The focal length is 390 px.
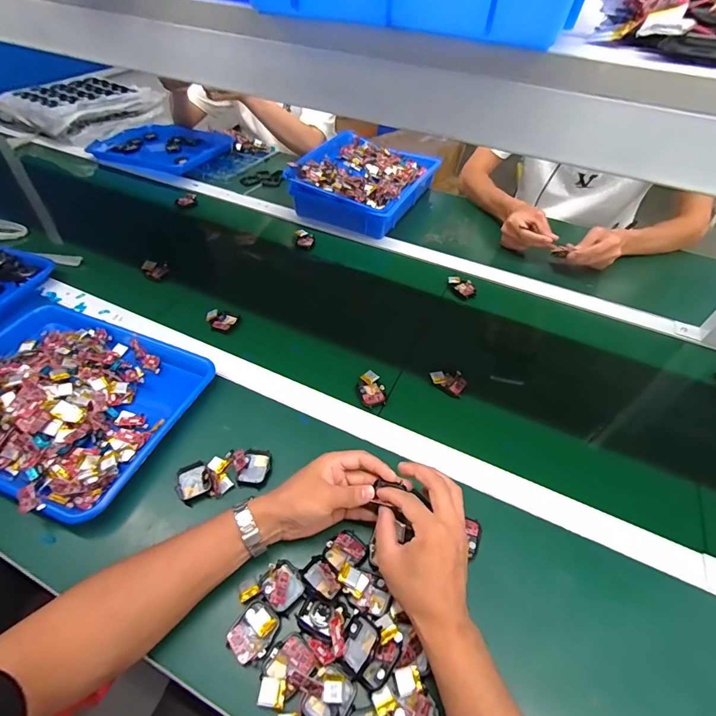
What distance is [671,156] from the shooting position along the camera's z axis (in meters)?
0.24

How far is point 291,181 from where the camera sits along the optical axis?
0.83 meters

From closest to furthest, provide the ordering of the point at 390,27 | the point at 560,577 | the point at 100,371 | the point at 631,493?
the point at 390,27 < the point at 560,577 < the point at 631,493 < the point at 100,371

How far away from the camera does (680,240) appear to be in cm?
81.4

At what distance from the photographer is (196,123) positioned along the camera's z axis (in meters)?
1.14

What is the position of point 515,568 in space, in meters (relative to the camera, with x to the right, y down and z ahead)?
(0.169, 0.227, 0.425)

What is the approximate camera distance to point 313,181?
81.2 cm

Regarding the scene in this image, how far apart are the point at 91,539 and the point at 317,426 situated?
0.28m

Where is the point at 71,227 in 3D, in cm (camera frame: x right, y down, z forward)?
(-92.8, -42.2, 127.7)

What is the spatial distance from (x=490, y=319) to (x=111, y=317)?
993mm

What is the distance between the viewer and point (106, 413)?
509 mm

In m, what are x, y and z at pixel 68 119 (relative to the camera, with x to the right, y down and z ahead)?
(-0.760, -0.627, 1.034)

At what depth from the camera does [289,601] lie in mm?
388

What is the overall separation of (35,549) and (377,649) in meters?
0.37

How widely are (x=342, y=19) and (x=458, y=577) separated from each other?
1.411 feet

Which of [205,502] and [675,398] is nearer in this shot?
[205,502]

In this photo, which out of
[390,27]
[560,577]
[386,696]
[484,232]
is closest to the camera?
[390,27]

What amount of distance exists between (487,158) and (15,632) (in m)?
1.11

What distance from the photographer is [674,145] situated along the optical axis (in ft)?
0.76

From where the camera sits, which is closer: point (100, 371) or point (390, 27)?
point (390, 27)

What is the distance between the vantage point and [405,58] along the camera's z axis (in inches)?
9.91

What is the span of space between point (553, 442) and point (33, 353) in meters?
0.72

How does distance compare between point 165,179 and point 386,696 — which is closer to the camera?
point 386,696
